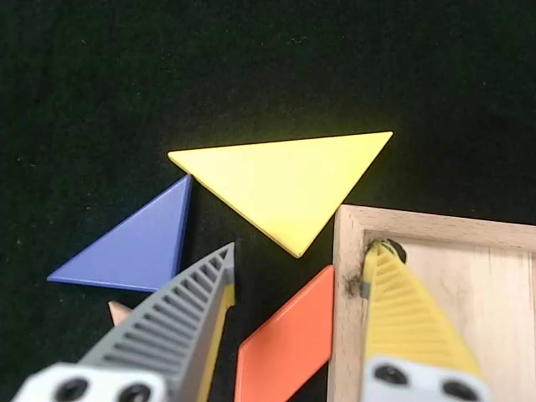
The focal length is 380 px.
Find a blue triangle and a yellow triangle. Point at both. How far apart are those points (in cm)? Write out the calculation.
Blue triangle: at (136, 257), depth ~ 14.1 cm
Yellow triangle: at (287, 186), depth ~ 15.5 cm
Offset across the image ~ 6.3 cm
Depth offset = 15.5 - 14.1 = 1.4 cm
Distance = sqrt(offset across the image**2 + depth offset**2) = sqrt(6.3**2 + 1.4**2) = 6.5 cm
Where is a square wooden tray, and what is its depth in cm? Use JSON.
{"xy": [475, 265], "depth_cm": 15.5}
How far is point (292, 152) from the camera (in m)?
0.158
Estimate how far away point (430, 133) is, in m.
0.169
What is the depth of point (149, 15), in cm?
17.5
